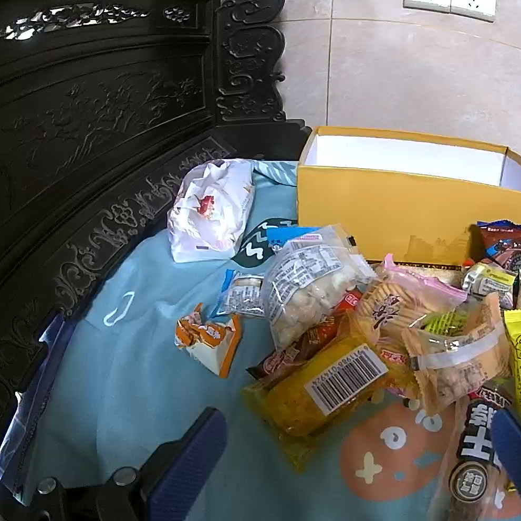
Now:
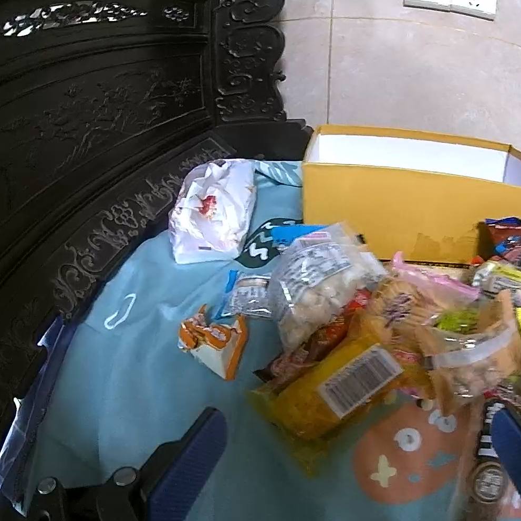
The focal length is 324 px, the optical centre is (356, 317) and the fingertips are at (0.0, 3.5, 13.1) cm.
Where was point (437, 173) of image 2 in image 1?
[432, 176]
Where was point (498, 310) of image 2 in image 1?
[485, 312]
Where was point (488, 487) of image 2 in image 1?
[469, 486]
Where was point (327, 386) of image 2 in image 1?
[314, 384]
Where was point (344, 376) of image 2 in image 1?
[331, 375]
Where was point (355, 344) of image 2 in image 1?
[343, 344]
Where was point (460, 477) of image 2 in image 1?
[443, 476]
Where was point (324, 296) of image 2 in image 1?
[315, 297]
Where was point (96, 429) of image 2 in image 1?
[95, 426]
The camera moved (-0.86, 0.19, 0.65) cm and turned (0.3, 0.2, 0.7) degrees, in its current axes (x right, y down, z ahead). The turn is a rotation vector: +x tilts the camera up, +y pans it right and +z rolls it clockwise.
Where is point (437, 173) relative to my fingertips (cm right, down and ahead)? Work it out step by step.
In image 1: (432, 176)
Lens distortion: too large to triangulate
Depth ≈ 27.1 cm
Right of the camera ≈ 7.5 cm
Down from the camera ≈ -13.3 cm
From the fingertips = (right, down, depth) − fingertips = (7.5, -13.3, 27.1) − (0.0, 3.5, 13.1) = (7.5, -16.8, 14.0) cm
If I closed now, would that point be between the fingertips? no
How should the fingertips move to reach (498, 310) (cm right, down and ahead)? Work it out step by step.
In image 1: (485, 312)
Lens distortion: too large to triangulate
Depth ≈ 22.0 cm
Right of the camera ≈ 10.3 cm
Down from the camera ≈ -0.6 cm
From the fingertips = (right, down, depth) − fingertips = (10.3, -0.6, 22.0) − (0.0, 3.5, 13.1) = (10.3, -4.1, 8.9) cm
If I closed now, would that point be between the fingertips? no
